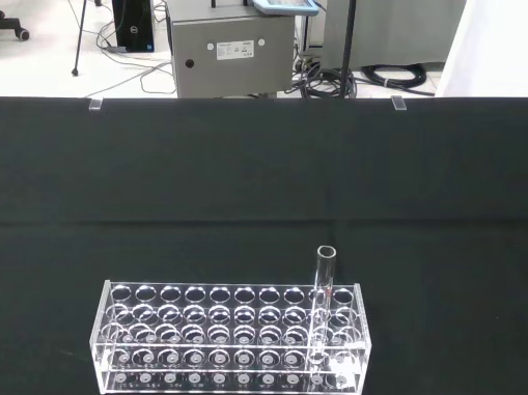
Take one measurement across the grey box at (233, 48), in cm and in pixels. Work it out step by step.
True size: about 40.4 cm
Edge pixels: (172, 48), (293, 48)
Size in the image = 293 - 172 = 121 px
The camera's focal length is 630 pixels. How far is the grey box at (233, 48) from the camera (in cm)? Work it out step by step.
Depth = focal length * true size / size in the image = 630 * 40.4 / 121 = 210.3 cm
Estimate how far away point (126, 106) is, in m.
1.03
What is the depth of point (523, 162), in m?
0.93
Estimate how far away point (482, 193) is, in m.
0.86
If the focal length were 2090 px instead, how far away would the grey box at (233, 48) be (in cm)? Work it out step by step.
Depth = focal length * true size / size in the image = 2090 * 40.4 / 121 = 697.8 cm
